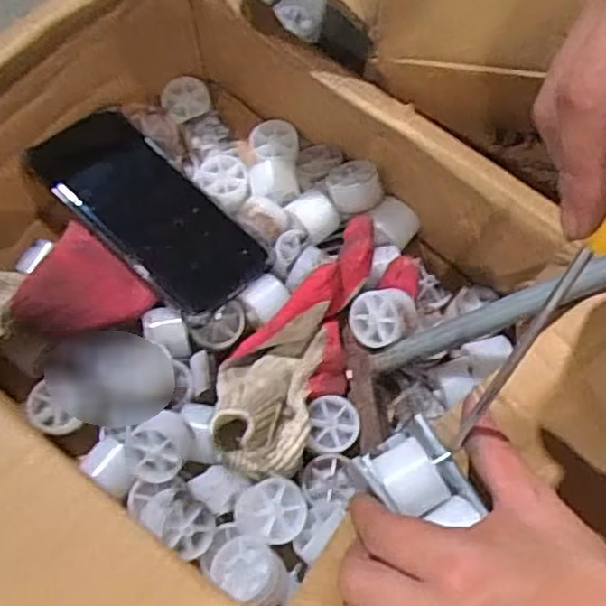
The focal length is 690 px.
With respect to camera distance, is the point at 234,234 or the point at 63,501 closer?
the point at 63,501

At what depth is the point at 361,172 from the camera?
1.496 feet

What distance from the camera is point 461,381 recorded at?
0.420 metres

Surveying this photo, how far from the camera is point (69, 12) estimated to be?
0.415 meters

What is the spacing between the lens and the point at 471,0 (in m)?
0.367

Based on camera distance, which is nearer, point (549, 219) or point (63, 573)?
point (63, 573)

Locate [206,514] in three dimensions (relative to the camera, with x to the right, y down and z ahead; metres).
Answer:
(-0.055, 0.120, 0.388)

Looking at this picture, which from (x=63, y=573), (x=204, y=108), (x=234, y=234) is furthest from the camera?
(x=204, y=108)

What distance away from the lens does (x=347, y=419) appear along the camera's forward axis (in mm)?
424

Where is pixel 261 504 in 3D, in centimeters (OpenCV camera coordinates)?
(-2.3, 11.1, 37.7)

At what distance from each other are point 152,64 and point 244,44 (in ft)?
0.254

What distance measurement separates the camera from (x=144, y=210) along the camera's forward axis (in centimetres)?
46.0

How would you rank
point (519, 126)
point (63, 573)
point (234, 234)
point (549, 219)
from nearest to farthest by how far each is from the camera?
point (63, 573)
point (549, 219)
point (519, 126)
point (234, 234)

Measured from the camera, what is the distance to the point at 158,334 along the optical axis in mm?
438

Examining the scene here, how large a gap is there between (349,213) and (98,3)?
203 millimetres

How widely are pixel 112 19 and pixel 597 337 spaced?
349 millimetres

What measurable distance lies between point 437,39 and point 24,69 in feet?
0.807

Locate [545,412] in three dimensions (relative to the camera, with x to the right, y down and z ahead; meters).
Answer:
(0.127, 0.057, 0.360)

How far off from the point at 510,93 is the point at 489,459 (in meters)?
0.213

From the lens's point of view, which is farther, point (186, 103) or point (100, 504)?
point (186, 103)

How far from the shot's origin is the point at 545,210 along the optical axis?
0.373m

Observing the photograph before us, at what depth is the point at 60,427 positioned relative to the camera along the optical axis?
0.421 metres

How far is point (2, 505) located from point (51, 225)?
263mm
